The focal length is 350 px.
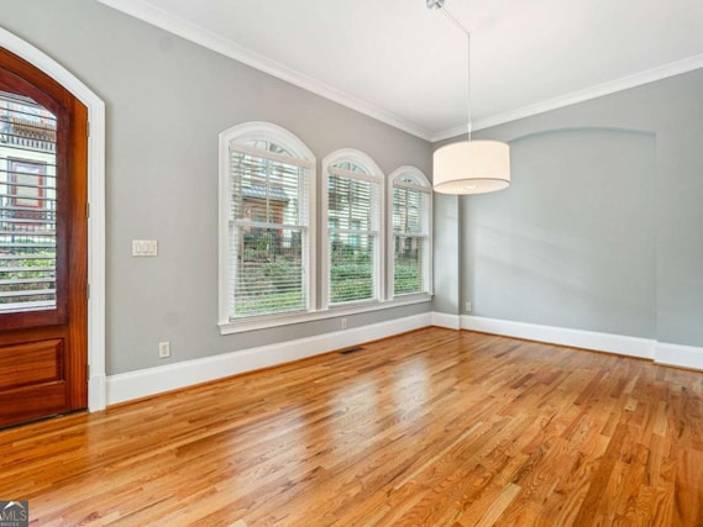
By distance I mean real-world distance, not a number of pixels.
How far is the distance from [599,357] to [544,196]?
2084mm

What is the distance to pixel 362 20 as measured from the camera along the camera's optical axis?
112 inches

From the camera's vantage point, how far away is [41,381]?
92.7 inches

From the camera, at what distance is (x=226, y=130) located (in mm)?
3182

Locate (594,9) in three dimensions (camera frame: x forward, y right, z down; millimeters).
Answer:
(2751, 1906, -1996)

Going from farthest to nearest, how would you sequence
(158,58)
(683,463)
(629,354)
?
(629,354) > (158,58) > (683,463)

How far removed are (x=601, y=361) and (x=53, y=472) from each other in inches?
191

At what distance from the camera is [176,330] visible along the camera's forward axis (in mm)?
2913

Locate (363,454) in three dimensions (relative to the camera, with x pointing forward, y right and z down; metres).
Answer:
(2.02, 0.07, 1.12)

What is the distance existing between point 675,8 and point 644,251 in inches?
92.9

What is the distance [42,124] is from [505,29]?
365 centimetres

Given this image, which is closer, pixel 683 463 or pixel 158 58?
pixel 683 463

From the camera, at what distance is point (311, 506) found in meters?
1.59

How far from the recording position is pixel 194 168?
3.00 meters

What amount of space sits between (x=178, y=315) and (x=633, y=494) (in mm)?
3175

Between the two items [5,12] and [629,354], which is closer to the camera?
[5,12]

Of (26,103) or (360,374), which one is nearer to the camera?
(26,103)

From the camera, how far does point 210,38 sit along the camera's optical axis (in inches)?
120

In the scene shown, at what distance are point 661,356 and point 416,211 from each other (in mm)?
3392

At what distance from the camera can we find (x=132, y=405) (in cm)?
263

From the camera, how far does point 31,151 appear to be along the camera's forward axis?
7.45ft

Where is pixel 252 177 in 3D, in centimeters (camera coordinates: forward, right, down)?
(340, -98, -85)

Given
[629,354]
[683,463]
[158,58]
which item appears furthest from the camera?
[629,354]
